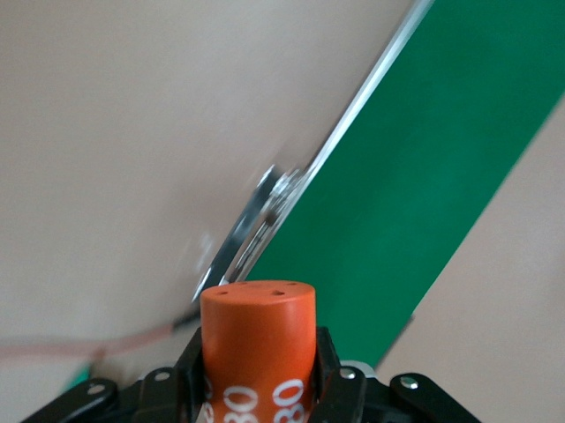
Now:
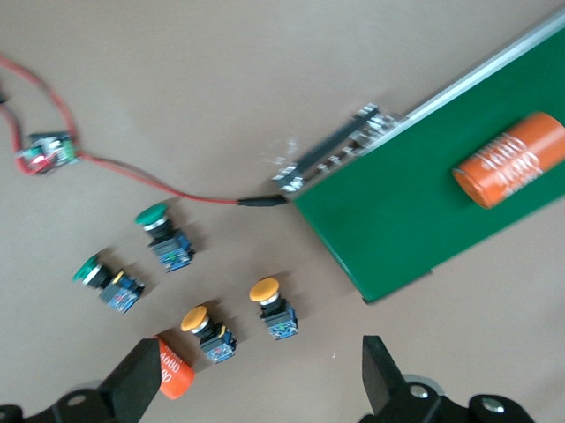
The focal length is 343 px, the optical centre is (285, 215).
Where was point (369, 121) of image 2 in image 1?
[272, 188]
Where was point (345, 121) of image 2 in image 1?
[251, 194]
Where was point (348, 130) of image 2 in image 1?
[253, 208]
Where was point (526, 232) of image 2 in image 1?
[485, 225]
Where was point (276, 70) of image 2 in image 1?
[154, 172]
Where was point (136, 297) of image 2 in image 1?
out of view
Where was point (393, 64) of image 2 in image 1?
[274, 120]
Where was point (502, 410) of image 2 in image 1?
on the gripper
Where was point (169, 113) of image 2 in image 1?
[52, 264]
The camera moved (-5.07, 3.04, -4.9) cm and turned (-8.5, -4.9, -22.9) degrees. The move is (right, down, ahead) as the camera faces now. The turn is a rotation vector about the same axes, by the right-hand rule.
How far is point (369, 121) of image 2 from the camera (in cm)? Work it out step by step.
Same point in image 1: (272, 188)
Lens distortion: small
With the camera's turn undone = (272, 188) rotated by (8.5, 4.9, 22.9) degrees = (323, 140)
Shift in x = 323 − 369 = -46 px
Pixels from centre = 323 − 285 = 38 px
Depth = (focal length × move right − pixels from centre × move ahead) / shift = (343 × (-5.07) − 38 × (-4.9)) / (-46) = (-1739.01 − (-186.2)) / (-46) = -1552.81 / (-46) = 33.8 cm
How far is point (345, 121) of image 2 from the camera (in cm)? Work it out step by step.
Same point in image 1: (251, 194)
Lens distortion: small
With the camera's turn undone = (251, 194) rotated by (8.5, 4.9, 22.9) degrees = (301, 138)
Shift in x = 301 − 345 = -44 px
Pixels from centre = 301 − 285 = 16 px
Depth = (focal length × move right − pixels from centre × move ahead) / shift = (343 × (-5.07) − 16 × (-4.9)) / (-44) = (-1739.01 − (-78.4)) / (-44) = -1660.61 / (-44) = 37.7 cm
